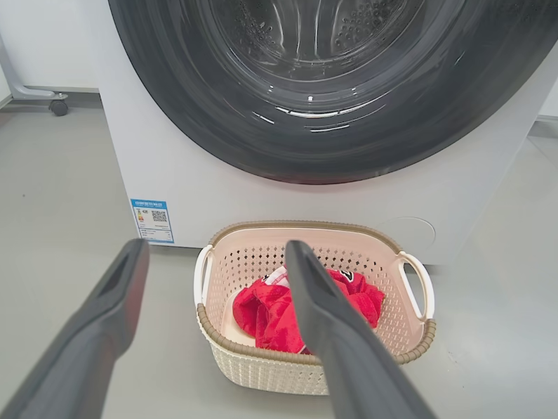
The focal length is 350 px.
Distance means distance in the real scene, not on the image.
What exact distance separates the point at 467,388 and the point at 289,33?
0.540 metres

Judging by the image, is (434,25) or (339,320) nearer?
(339,320)

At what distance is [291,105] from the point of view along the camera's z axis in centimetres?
47.5

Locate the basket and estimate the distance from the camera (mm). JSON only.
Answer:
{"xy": [265, 368], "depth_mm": 375}

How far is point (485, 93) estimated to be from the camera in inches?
15.54

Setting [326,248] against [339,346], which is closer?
[339,346]

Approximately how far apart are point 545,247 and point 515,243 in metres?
0.058

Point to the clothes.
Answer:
[265,313]

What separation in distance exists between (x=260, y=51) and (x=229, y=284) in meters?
0.345

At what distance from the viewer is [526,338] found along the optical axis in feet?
1.954

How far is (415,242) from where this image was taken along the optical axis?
619 millimetres

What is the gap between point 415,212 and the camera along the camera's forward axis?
0.573 metres

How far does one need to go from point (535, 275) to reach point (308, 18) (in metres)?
0.625

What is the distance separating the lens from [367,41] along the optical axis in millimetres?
441

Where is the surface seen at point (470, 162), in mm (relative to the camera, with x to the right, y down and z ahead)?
(260, -65, 511)

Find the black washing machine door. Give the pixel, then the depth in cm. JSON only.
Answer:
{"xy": [195, 108], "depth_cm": 42.8}

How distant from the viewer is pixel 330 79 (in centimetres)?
46.7

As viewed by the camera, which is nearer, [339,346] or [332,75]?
[339,346]

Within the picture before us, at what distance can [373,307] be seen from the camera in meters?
0.516

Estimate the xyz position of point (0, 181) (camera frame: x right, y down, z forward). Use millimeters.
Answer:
(-748, -74, 812)
